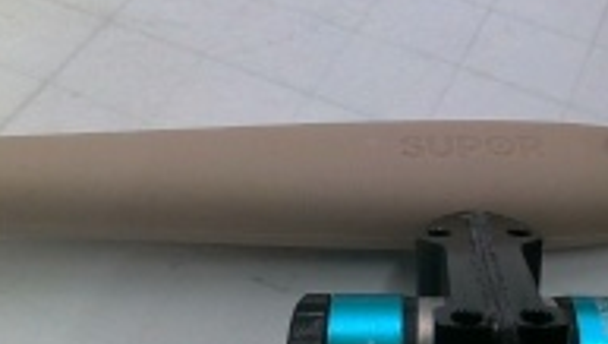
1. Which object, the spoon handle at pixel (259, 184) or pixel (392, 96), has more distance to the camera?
Pixel (392, 96) is deeper.
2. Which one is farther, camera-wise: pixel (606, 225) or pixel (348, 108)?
Pixel (348, 108).
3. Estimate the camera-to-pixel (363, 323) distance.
That's 8.0cm.
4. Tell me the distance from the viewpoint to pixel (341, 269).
About 9.8cm.
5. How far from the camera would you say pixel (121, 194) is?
Somewhere near 10.8cm.
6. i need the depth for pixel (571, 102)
Its depth is about 13.3cm.
